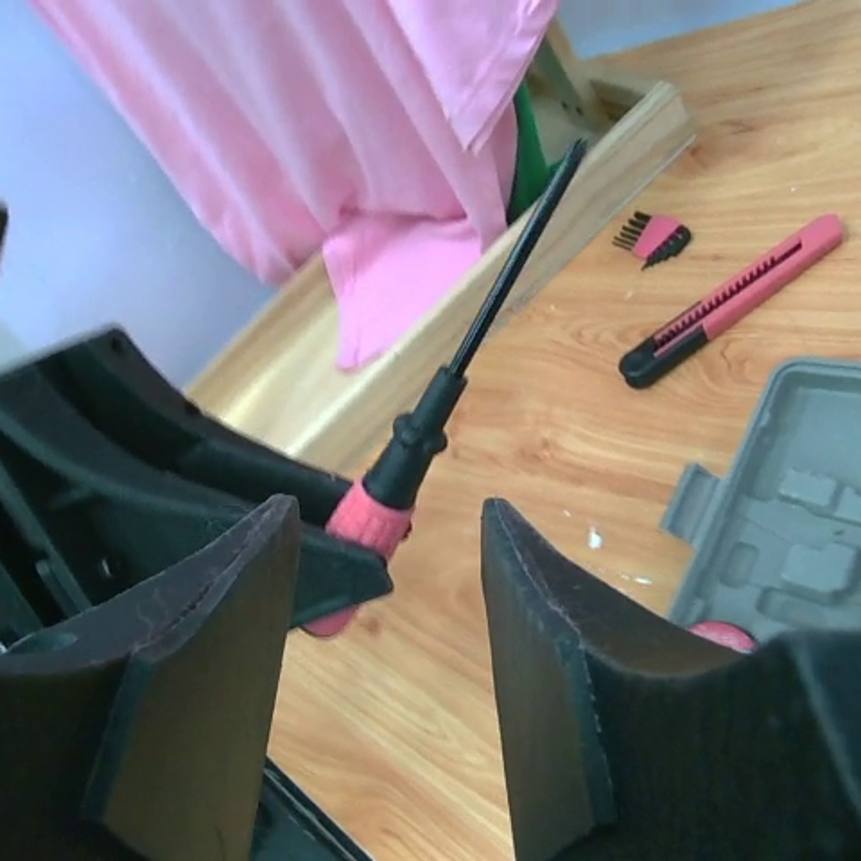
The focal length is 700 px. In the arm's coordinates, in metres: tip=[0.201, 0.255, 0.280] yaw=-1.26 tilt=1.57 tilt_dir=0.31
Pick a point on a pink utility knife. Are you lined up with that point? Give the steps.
Pink utility knife: pixel (707, 318)
Going straight down, the gripper lands at: (740, 776)
Error right in the image: about 0.059 m (as if seen from straight overhead; perspective puts the point's pixel left of the landing spot)
Error up in the image: about 0.255 m
Image right, in the arm's axes = (cos(yaw), sin(yaw)) = (cos(-1.26), sin(-1.26)) = (0.306, -0.952)
Image up, in the arm's axes = (-sin(yaw), cos(yaw)) = (0.952, 0.306)
Move = error right * image right + error up * image up = 0.059 * (0.306, -0.952) + 0.255 * (0.952, 0.306) = (0.261, 0.022) m
New position = tip + move = (0.201, 0.255) + (0.261, 0.022) = (0.462, 0.277) m
Length of the move = sqrt(0.261^2 + 0.022^2) = 0.262 m
Lined up (within 0.02 m)? 0.262 >= 0.02, so no
